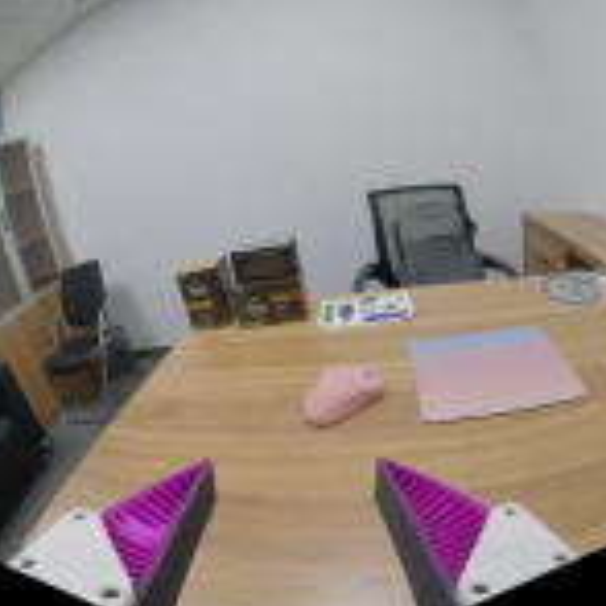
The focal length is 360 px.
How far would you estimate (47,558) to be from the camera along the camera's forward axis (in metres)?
0.055

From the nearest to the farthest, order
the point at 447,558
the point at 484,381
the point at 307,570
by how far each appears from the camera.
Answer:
1. the point at 447,558
2. the point at 307,570
3. the point at 484,381

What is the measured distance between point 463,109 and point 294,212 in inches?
43.58

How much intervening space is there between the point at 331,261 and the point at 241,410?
5.160 feet

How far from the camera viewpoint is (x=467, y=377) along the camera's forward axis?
48.5 cm

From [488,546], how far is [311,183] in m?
1.924

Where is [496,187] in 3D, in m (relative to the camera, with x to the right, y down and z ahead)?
(1.064, -0.644, 1.698)

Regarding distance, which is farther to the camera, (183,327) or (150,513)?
(183,327)

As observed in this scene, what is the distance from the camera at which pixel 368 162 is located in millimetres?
1772

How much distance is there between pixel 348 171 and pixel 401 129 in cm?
36.9

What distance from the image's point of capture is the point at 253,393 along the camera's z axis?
55.9cm

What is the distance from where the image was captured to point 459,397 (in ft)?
1.472

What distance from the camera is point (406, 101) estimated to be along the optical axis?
1595 mm

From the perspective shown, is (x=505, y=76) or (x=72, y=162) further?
(x=72, y=162)

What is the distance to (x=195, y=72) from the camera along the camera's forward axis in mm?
1656

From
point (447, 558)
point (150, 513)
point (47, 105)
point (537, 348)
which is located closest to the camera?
point (447, 558)

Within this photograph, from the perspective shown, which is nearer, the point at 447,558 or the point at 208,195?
the point at 447,558

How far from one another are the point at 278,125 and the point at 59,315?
1.864 metres

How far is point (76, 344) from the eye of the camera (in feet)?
6.534

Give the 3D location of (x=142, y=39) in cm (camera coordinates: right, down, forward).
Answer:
(-93.7, -163.1, 156.2)

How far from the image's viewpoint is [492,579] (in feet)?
0.182

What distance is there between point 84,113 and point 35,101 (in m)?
0.603

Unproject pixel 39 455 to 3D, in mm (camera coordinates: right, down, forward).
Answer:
(-1354, 767, 1353)
